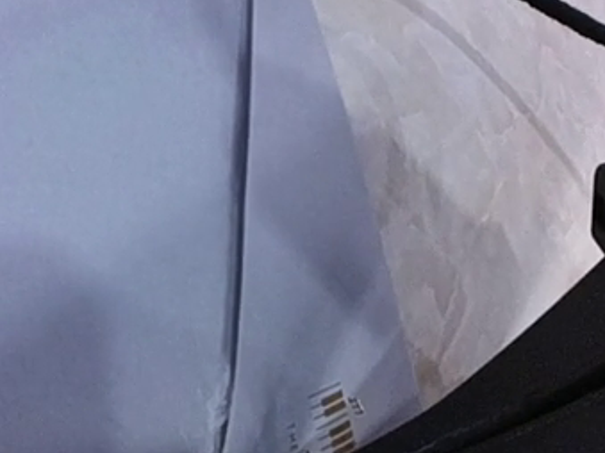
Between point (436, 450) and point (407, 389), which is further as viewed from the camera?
point (407, 389)

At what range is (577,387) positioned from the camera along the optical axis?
0.275 feet

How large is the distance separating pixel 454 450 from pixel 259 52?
0.088m

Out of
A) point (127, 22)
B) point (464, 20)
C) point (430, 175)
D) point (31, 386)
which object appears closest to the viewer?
point (31, 386)

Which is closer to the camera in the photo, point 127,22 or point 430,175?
point 127,22

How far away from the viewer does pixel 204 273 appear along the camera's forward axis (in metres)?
0.110

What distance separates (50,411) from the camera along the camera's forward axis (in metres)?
0.086

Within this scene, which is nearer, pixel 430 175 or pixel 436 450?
pixel 436 450

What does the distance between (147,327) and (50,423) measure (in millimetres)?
23

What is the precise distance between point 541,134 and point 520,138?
1.8 centimetres

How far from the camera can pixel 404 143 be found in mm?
156

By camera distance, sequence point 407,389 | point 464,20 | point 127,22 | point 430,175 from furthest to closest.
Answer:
point 464,20 > point 430,175 > point 407,389 > point 127,22

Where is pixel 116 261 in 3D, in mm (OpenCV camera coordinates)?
(-30, 6, 99)

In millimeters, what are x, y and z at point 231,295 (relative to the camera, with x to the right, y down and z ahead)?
(-13, 12, 112)

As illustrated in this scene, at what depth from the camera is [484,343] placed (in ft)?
0.532

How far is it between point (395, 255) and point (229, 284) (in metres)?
0.047

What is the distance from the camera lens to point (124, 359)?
9.6 cm

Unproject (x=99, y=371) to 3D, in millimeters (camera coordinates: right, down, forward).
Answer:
(-31, 23, 93)

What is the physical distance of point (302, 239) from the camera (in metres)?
0.127

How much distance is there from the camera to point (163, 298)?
0.339 feet

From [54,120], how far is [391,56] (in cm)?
9.6

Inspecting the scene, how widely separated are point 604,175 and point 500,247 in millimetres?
64

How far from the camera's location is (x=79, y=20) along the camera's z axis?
10.3cm
